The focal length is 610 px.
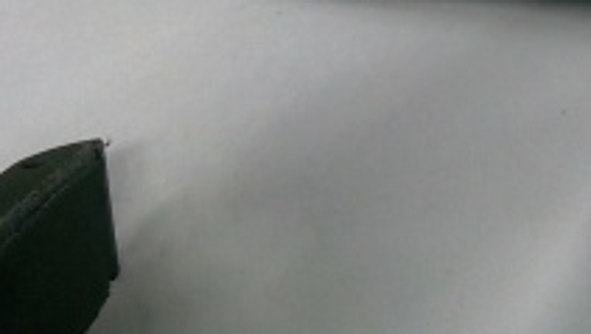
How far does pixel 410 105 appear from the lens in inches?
4.62

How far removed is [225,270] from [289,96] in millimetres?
35

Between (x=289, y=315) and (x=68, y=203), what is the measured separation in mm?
43

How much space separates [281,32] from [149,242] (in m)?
0.05

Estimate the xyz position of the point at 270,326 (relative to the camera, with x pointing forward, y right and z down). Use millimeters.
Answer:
(105, -4, 27)

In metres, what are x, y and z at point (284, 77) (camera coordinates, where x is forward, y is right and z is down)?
(0.122, -0.002, -0.018)

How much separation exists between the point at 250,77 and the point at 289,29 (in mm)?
14

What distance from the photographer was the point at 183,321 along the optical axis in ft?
0.35

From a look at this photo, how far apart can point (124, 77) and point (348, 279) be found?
60 mm

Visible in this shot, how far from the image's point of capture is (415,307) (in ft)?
0.34

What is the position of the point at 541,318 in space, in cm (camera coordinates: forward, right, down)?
(10.1, 4.2, 2.6)

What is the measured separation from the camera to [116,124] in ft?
0.40

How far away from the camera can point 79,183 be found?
3.27 inches

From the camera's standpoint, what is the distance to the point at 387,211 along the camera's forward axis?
0.362 feet

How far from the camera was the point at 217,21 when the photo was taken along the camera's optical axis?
128 mm

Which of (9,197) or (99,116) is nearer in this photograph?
(9,197)

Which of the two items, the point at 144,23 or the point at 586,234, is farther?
the point at 144,23

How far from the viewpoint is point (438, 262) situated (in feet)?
0.35

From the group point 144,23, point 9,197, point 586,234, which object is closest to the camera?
point 9,197

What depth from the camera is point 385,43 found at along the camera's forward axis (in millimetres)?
123

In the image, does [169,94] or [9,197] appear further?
[169,94]

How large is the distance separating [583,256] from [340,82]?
0.182 ft

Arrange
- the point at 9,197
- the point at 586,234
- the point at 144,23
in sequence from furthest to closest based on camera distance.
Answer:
the point at 144,23, the point at 586,234, the point at 9,197
